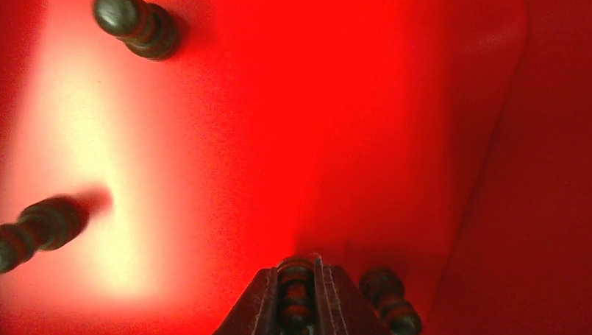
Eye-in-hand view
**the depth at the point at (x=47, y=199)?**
Approx. 102 mm.

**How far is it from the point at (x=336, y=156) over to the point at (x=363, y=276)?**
Approx. 46 mm.

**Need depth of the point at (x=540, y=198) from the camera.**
Approx. 87 mm.

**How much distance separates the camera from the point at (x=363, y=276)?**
Approx. 115 mm.

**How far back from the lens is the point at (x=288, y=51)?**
Approx. 100 mm.

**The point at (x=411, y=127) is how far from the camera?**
Approx. 108 mm.

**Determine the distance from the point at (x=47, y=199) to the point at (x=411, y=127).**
Approx. 123 mm.

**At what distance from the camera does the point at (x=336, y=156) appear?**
Approx. 108 mm.

